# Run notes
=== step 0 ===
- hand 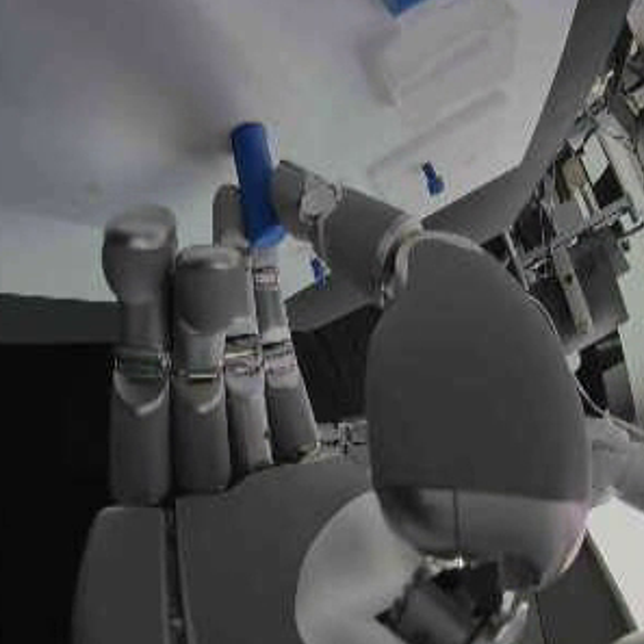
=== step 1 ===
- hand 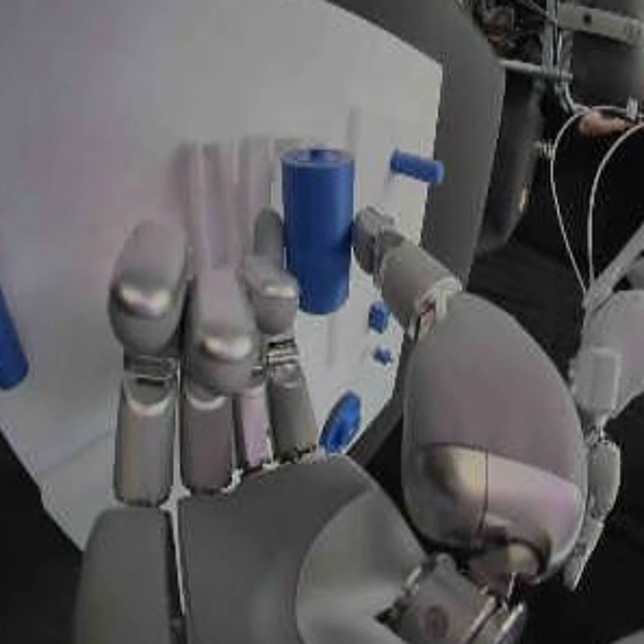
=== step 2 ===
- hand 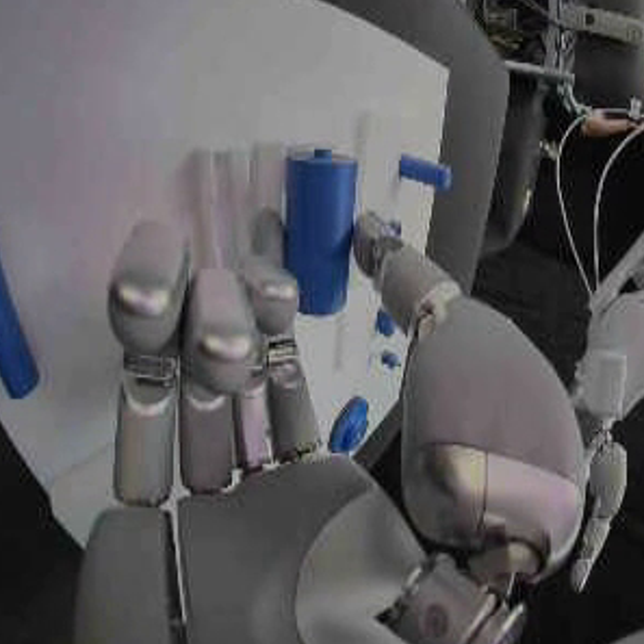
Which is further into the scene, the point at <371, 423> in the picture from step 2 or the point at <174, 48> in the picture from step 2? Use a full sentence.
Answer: Out of the point at <371, 423> in the picture from step 2 and the point at <174, 48> in the picture from step 2, the one further from the camera is the point at <371, 423> in the picture from step 2.
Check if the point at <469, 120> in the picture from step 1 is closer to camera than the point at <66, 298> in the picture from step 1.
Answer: no
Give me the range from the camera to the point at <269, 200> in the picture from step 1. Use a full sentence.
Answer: From where the picture was taken, the point at <269, 200> in the picture from step 1 is about 5.8 inches away.
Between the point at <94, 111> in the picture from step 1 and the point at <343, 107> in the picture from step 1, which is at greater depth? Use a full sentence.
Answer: Depth comparison of the point at <94, 111> in the picture from step 1 and the point at <343, 107> in the picture from step 1: the farther is the point at <343, 107> in the picture from step 1.
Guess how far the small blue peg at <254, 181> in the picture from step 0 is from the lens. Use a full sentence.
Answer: The small blue peg at <254, 181> in the picture from step 0 sits 4.3 inches from the camera.
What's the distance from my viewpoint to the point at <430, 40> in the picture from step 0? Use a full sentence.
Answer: From where the picture was taken, the point at <430, 40> in the picture from step 0 is about 4.2 inches away.
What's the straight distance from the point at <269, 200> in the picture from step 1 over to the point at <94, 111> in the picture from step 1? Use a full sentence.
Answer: The Euclidean distance from the point at <269, 200> in the picture from step 1 to the point at <94, 111> in the picture from step 1 measures 3.6 inches.
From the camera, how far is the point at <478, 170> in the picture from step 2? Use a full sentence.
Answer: The z-distance from the camera to the point at <478, 170> in the picture from step 2 is 16.6 inches.
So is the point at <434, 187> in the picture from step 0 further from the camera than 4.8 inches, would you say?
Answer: yes
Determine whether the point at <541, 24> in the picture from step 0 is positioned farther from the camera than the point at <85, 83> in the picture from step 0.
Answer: yes
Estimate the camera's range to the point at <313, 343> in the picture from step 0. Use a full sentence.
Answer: The point at <313, 343> in the picture from step 0 lies at roughly 72.7 inches from the camera.
